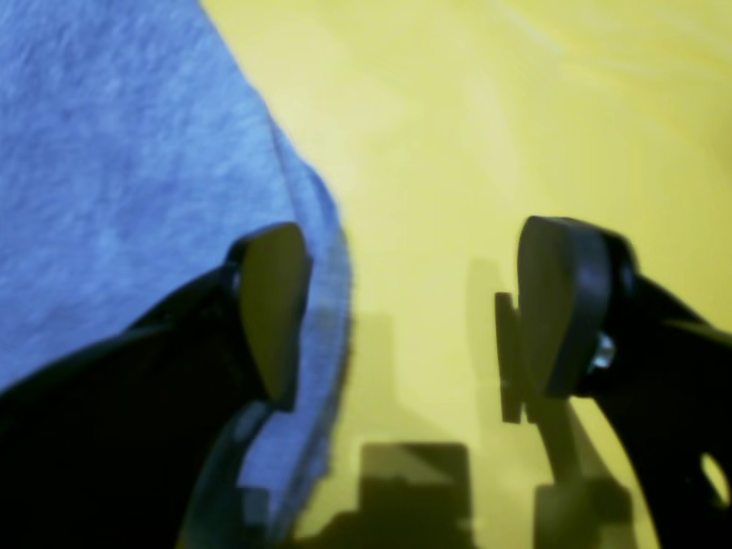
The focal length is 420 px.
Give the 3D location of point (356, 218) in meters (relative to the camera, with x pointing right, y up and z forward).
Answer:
(-0.003, 0.019, 0.143)

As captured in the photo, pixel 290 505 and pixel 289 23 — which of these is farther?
pixel 289 23

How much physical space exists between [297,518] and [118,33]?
0.162 m

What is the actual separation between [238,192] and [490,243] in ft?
0.278

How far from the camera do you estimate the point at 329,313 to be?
131 mm

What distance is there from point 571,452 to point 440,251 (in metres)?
0.075

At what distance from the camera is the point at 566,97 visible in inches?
6.30

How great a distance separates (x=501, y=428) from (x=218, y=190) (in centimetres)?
11.6

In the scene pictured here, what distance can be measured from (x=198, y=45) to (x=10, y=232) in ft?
0.273

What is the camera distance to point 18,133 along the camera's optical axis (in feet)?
0.462

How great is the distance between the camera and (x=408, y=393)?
126 millimetres

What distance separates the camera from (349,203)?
144 millimetres

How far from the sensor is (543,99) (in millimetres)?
159

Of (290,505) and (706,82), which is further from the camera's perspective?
(706,82)

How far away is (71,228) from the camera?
0.140 meters

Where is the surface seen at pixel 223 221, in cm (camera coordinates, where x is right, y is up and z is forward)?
(-4.5, 1.7, 14.1)

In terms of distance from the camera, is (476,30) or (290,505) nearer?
(290,505)

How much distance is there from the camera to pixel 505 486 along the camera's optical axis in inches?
4.61

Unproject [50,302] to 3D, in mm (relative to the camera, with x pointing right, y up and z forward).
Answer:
(-93, -8, 135)

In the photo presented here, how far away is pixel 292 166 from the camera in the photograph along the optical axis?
14.3 centimetres

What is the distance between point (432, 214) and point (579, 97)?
0.085 metres
